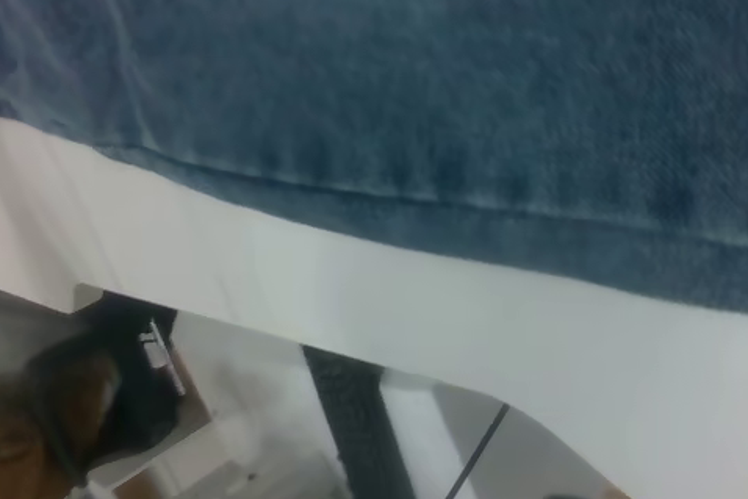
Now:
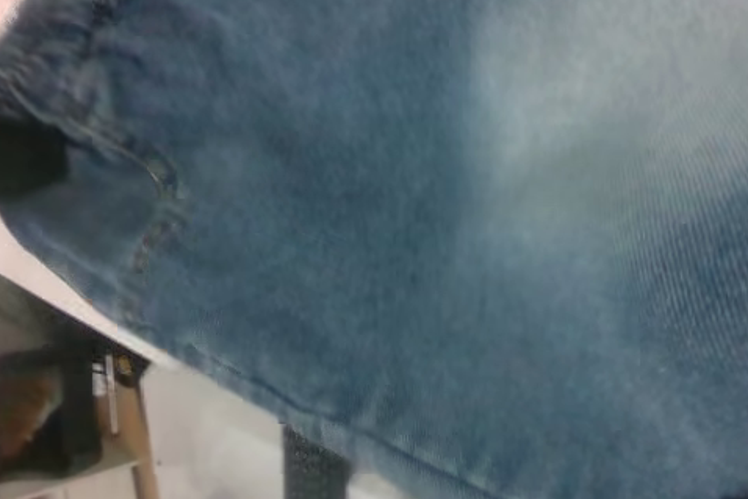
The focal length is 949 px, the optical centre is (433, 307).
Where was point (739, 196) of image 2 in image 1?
out of view
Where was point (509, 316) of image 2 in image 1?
out of view
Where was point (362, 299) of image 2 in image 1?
out of view
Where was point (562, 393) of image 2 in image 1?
out of view
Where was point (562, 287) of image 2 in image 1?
out of view
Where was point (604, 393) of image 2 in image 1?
out of view
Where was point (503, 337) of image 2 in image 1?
out of view
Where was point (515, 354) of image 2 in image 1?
out of view
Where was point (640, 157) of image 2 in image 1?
out of view
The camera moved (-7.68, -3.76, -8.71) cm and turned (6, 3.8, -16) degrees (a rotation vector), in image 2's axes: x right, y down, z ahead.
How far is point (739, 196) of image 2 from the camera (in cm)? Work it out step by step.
In image 1: out of view, so can't triangulate
Estimated depth ≈ 13.8 cm
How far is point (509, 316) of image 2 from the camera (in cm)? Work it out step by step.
In image 1: out of view, so can't triangulate
Estimated depth ≈ 17.6 cm
